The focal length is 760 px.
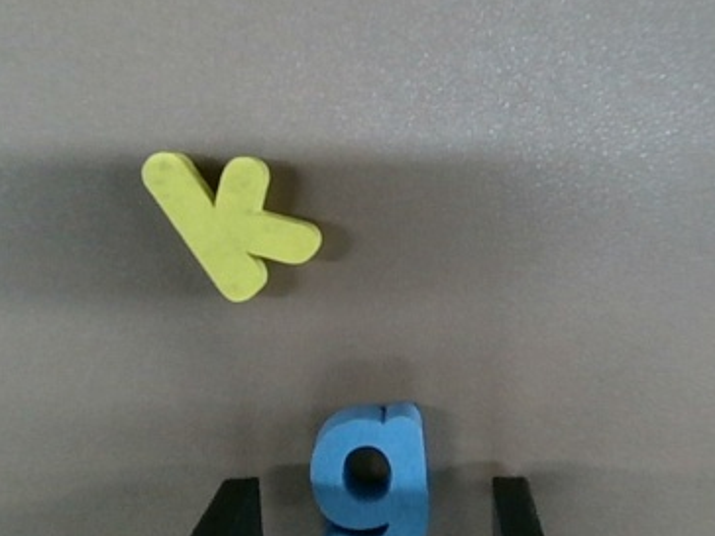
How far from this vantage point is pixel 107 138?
0.514 ft

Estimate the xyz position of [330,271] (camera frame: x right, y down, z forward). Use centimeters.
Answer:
(-0.5, 0.1, 15.8)

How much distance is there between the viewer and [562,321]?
156mm

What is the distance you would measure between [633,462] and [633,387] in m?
0.016

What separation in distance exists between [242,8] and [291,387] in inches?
3.06

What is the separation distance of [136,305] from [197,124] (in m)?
0.039

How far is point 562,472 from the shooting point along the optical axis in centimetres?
16.0

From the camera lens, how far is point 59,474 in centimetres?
16.7

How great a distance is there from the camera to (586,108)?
150 millimetres

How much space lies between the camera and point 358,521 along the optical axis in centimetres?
15.3

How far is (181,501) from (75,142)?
0.256 feet

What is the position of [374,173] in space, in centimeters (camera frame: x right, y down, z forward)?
(0.4, -1.9, 15.4)

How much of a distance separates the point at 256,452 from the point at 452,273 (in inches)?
2.21

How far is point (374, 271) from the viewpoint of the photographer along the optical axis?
157 millimetres

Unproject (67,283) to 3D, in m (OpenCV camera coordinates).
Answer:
(-0.059, 0.003, 0.161)

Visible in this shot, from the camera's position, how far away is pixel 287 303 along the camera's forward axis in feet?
0.522

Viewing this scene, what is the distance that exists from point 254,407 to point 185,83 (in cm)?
6.8

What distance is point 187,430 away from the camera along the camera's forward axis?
164 mm
